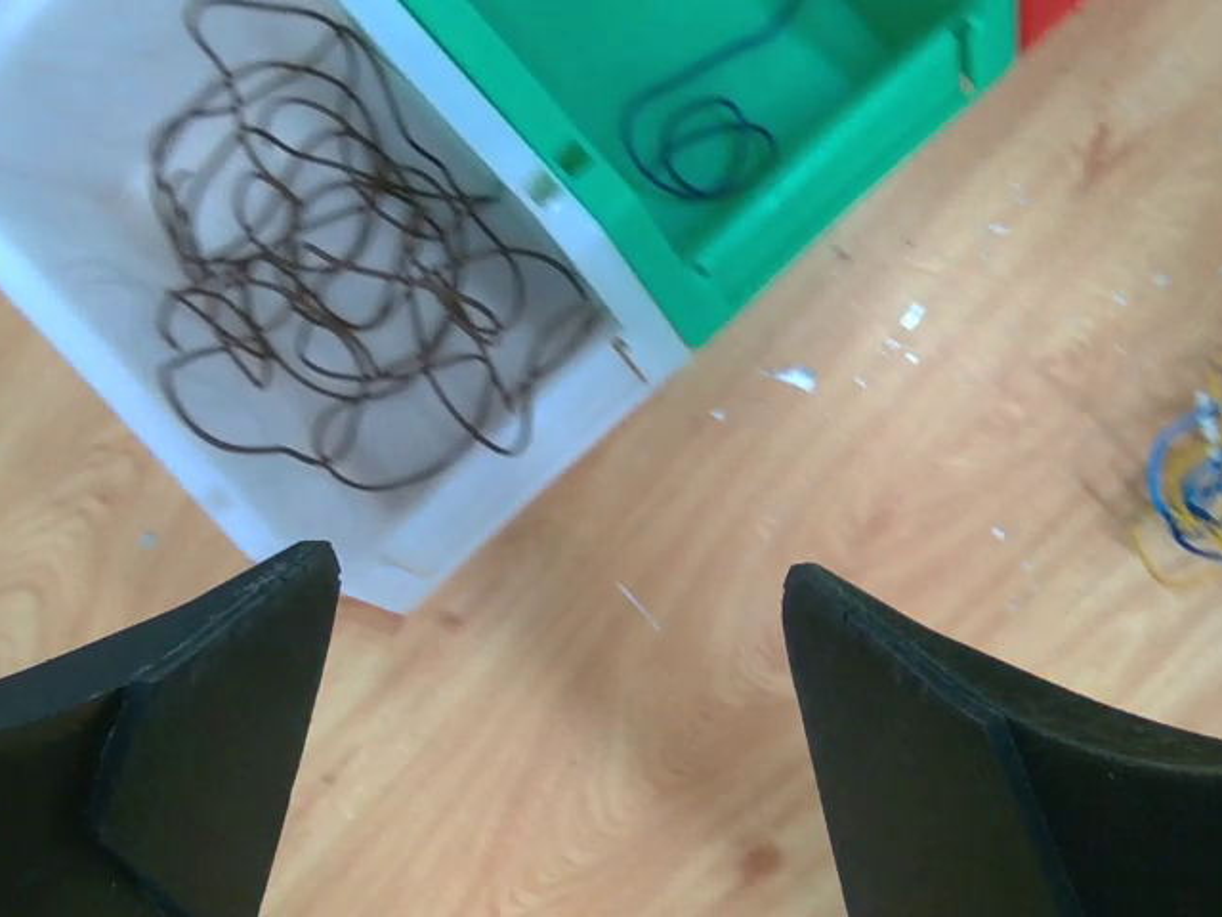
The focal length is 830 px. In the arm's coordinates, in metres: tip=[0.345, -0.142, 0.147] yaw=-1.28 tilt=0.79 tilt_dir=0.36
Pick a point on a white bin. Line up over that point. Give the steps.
White bin: pixel (14, 134)
Where the gripper would land: (587, 490)
Error right in the image ≈ -0.151 m
Error up in the image ≈ 0.098 m
Image right, in the arm's axes = (cos(yaw), sin(yaw)) = (cos(-1.28), sin(-1.28)) = (0.287, -0.958)
Image up, in the arm's axes = (-sin(yaw), cos(yaw)) = (0.958, 0.287)
Move = error right × image right + error up × image up = -0.151 × (0.287, -0.958) + 0.098 × (0.958, 0.287) = (0.051, 0.173) m
Target = tip + move = (0.345, -0.142) + (0.051, 0.173) = (0.396, 0.031) m
Distance to move = √(0.051² + 0.173²) = 0.180 m
Already lined up (within 0.02 m)? 0.180 ≥ 0.02, so no
